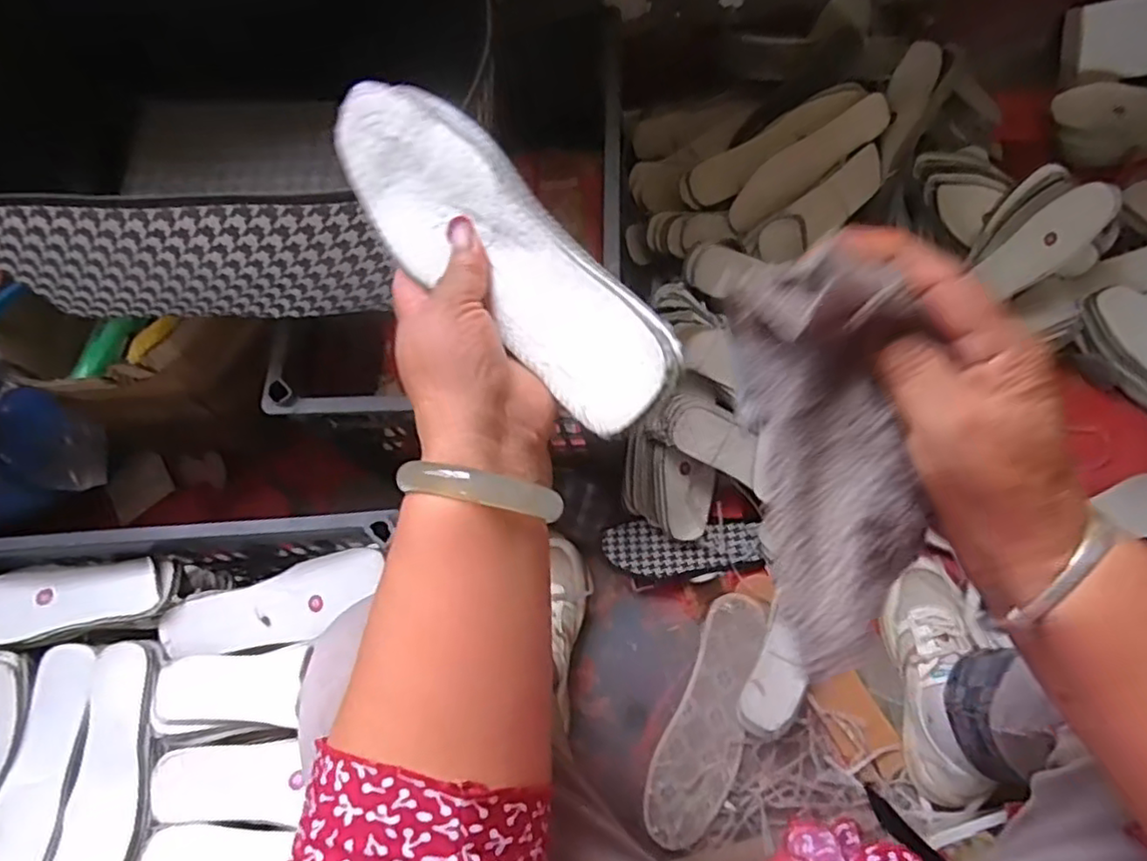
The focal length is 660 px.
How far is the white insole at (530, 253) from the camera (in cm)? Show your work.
Opposite edges: (346, 96), (645, 415)
Real size ≈ 21.6 cm
Size in the image = √((645 - 346)² + (415 - 96)²) = 437 px
Distance = focal length × real size / size in the image = 660 × 21.6 / 437 = 32.6 cm
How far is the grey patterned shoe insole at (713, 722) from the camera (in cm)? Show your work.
Opposite edges: (756, 599), (661, 847)
Real size ≈ 29.1 cm
Size in the image = √((756 - 661)² + (847 - 599)²) = 266 px
Distance = focal length × real size / size in the image = 660 × 29.1 / 266 = 72.2 cm
